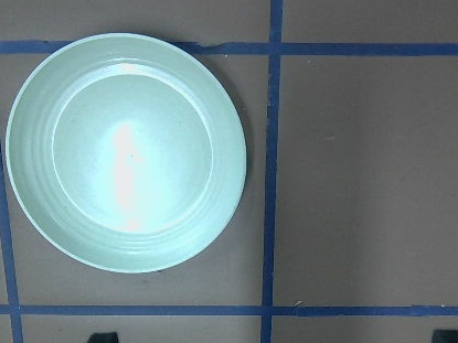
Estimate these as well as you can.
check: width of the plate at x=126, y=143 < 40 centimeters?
Yes.
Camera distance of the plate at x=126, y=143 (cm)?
44.1 centimeters.
